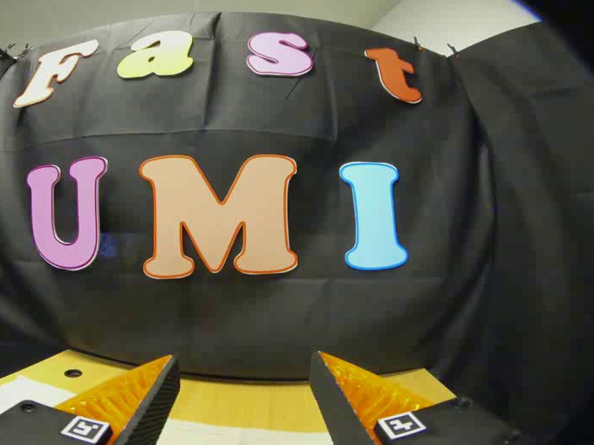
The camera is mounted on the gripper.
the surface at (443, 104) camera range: 80.0cm
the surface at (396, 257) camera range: 67.8cm
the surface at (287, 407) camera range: 48.3cm
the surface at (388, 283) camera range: 65.9cm
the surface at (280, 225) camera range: 63.5cm
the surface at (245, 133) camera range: 63.6cm
